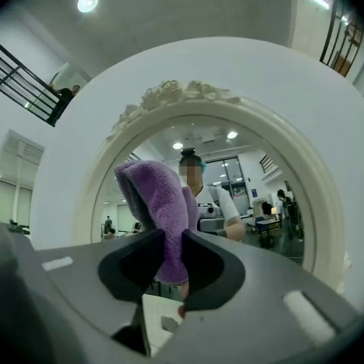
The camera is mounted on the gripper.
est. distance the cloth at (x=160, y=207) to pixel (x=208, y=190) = 0.612 metres
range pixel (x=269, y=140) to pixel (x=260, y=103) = 0.072 metres
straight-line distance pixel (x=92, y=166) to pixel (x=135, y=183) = 0.200 metres
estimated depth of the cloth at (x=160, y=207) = 0.109 metres
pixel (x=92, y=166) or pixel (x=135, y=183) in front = pixel (x=135, y=183)
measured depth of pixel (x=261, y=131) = 0.152 metres
